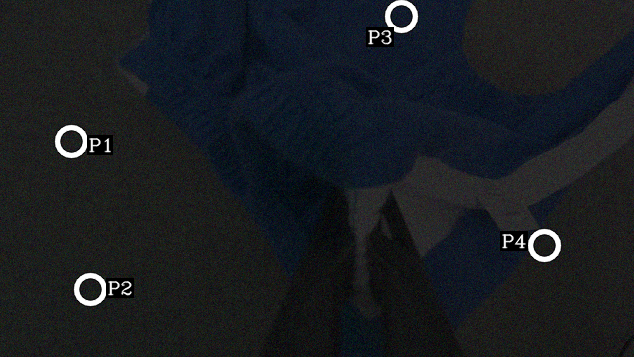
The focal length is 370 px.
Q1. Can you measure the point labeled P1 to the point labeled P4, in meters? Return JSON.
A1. {"value_m": 0.301}

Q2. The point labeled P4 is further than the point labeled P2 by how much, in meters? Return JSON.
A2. {"value_m": 0.105}

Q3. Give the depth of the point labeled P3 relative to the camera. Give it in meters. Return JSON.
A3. {"value_m": 0.244}

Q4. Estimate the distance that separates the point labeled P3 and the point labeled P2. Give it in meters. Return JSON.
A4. {"value_m": 0.227}

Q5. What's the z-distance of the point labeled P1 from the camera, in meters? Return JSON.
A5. {"value_m": 0.171}

